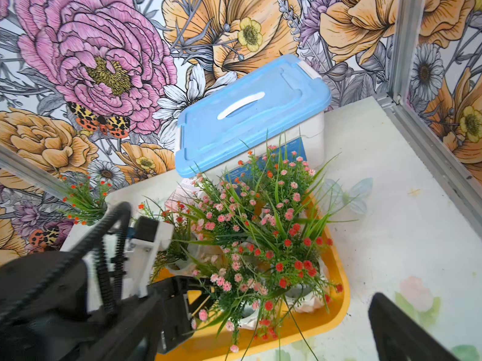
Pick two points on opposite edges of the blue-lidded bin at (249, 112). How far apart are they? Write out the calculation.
Actual span ≈ 31.9 cm
Edge pixels: (177, 123), (325, 108)
Span in pixels = √((325 - 177)² + (123 - 108)²) = 149 px
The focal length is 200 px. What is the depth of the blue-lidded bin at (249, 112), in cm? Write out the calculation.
Depth = focal length × actual span / span in pixels = 200 × 31.9 / 149 = 42.8 cm
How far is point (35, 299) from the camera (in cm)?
12.9
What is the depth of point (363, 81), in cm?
59.4
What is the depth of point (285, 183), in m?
0.317
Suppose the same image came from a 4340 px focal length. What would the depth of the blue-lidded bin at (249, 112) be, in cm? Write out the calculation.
Depth = focal length × actual span / span in pixels = 4340 × 31.9 / 149 = 929.2 cm
